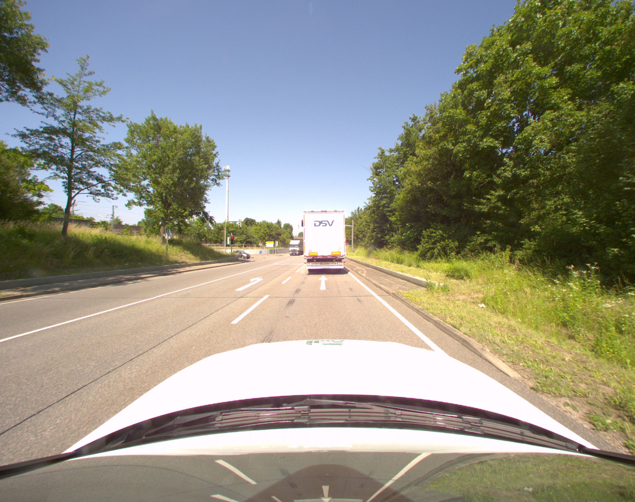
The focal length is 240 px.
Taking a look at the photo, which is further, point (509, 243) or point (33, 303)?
point (509, 243)

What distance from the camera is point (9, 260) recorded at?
10.7m

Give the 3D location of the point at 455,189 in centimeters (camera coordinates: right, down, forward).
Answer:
(655, -293, 1166)

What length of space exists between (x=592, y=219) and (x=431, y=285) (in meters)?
4.15

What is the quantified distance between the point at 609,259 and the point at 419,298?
14.4 ft

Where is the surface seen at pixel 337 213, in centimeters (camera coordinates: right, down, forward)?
(100, -219, 1476)

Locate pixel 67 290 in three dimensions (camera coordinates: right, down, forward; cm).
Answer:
(-981, 154, 915)

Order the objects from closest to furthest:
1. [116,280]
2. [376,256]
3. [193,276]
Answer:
[116,280] < [193,276] < [376,256]

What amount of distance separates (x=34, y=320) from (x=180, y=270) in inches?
477

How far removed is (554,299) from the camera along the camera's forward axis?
5858 millimetres

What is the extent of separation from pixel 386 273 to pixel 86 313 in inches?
490

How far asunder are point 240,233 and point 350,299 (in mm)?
66498

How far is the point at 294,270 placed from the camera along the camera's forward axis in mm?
18176

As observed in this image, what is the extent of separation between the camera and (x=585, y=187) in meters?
7.06

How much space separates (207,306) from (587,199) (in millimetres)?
10848

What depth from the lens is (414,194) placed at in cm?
1563

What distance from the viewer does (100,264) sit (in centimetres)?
1411

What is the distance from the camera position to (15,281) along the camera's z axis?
976cm

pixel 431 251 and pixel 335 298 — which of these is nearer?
pixel 335 298

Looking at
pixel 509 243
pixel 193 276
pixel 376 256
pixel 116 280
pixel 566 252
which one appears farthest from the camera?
pixel 376 256

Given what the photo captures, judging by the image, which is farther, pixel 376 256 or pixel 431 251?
pixel 376 256

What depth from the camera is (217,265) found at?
76.0ft

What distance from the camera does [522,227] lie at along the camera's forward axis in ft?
29.1
